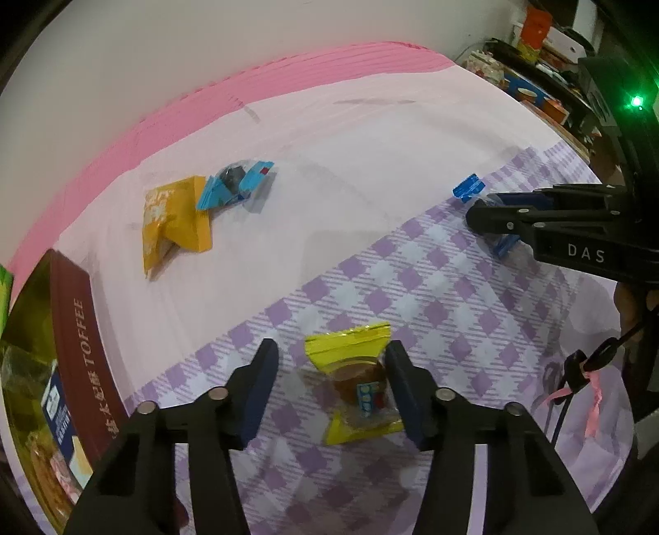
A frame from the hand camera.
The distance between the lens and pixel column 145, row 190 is 197 mm.
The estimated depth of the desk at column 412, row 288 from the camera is 149 mm.
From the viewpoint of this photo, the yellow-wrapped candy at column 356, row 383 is 108 mm away.
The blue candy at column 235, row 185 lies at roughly 163 mm from the camera.
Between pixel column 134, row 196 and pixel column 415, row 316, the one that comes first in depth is pixel column 415, row 316.
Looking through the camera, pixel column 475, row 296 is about 145 mm away.
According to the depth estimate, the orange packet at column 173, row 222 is 147 mm from the camera.
